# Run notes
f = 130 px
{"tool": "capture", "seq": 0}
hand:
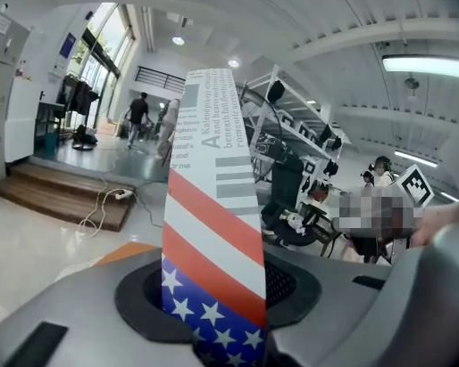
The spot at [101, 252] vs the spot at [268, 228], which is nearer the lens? spot at [101, 252]
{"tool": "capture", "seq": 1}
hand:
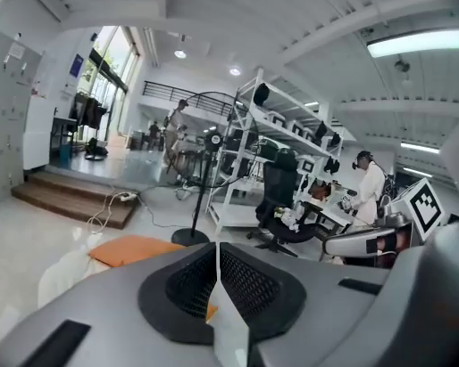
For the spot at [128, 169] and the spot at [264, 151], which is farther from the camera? spot at [128, 169]
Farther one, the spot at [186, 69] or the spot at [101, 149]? spot at [186, 69]
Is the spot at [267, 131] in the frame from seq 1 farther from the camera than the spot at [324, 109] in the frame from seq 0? No.
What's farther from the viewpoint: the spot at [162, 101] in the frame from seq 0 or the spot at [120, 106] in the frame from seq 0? spot at [162, 101] in the frame from seq 0
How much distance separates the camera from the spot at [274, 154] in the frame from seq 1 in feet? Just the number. 5.3
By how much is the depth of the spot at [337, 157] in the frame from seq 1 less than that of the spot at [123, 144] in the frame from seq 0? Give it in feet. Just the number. 3.5
